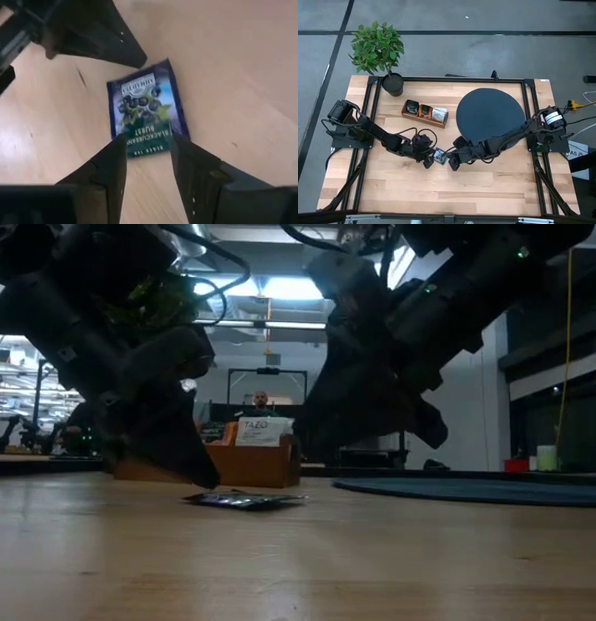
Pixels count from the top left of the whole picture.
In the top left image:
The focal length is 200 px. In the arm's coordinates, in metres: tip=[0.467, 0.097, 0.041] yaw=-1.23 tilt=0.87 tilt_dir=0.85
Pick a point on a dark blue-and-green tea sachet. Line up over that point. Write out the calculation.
Dark blue-and-green tea sachet: at (146, 105)
Where the gripper would land: (177, 156)
Offset right in the image ≈ -0.021 m
Offset up in the image ≈ 0.040 m
Image right, in the arm's axes = (cos(yaw), sin(yaw)) = (cos(-1.23), sin(-1.23)) = (0.334, -0.942)
Image up, in the arm's axes = (-sin(yaw), cos(yaw)) = (0.942, 0.334)
Move = offset right × image right + offset up × image up = -0.021 × (0.334, -0.942) + 0.040 × (0.942, 0.334) = (0.031, 0.033) m
Target = tip + move = (0.467, 0.097) + (0.031, 0.033) = (0.498, 0.130) m
Distance to move = √(0.031² + 0.033²) = 0.045 m
Lined up before the move (within 0.02 m)? 0.045 ≥ 0.02, so no
